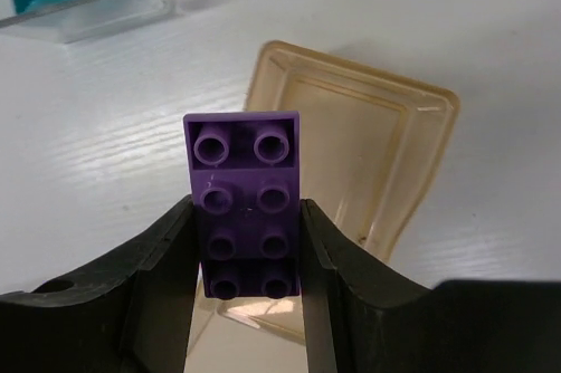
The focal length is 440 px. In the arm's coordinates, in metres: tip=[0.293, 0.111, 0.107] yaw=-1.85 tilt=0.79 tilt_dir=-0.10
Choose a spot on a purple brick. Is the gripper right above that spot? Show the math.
Purple brick: pixel (243, 154)
Spot straight below the gripper: (249, 208)
Offset right in the image ~ 0.002 m
Offset up in the image ~ 0.020 m
Image right, in the arm's axes = (cos(yaw), sin(yaw)) = (cos(-1.85), sin(-1.85)) = (-0.276, -0.961)
Image up, in the arm's axes = (-sin(yaw), cos(yaw)) = (0.961, -0.276)
Move = offset right * image right + offset up * image up = 0.002 * (-0.276, -0.961) + 0.020 * (0.961, -0.276) = (0.019, -0.007) m
Target = tip + move = (0.293, 0.111) + (0.019, -0.007) = (0.312, 0.104) m
Distance to move = sqrt(0.019**2 + (-0.007)**2) = 0.02025 m
Lined up (within 0.02 m)? 0.02025 >= 0.02, so no
